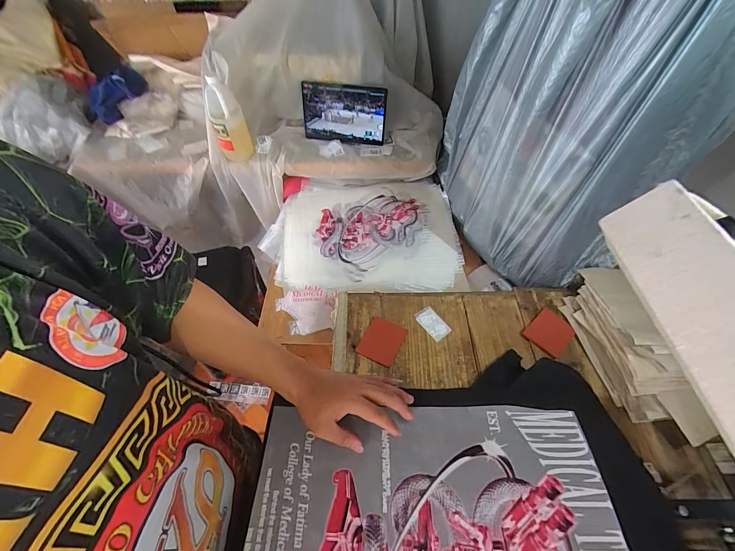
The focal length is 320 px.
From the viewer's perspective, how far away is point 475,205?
0.849m

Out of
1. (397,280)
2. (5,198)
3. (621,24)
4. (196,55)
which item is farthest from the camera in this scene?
(196,55)

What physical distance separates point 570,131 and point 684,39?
16.0 centimetres

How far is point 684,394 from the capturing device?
582 millimetres

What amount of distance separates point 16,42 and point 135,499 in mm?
1504

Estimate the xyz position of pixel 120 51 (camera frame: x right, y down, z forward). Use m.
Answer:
(-0.795, -0.722, 1.030)

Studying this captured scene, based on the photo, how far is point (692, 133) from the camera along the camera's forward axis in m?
0.539

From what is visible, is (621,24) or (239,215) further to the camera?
(239,215)

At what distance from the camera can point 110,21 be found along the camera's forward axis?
969 mm

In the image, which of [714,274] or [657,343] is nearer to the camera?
[714,274]

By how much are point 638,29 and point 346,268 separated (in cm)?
69.8

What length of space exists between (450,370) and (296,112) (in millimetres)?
929

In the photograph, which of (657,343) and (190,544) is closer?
(190,544)

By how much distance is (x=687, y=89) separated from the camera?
0.476 m

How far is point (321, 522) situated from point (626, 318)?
65.1 cm

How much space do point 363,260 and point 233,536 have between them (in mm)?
637

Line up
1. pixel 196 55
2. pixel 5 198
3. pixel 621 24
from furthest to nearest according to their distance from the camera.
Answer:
pixel 196 55 → pixel 621 24 → pixel 5 198

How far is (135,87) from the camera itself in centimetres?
108.8

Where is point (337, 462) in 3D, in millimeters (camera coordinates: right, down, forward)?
(-40, 249, 426)

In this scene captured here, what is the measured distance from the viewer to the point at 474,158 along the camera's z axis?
2.780ft

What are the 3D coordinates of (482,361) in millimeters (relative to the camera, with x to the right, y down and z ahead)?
(234, 175, 651)

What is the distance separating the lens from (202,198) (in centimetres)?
120.0

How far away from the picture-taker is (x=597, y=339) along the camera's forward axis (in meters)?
0.657
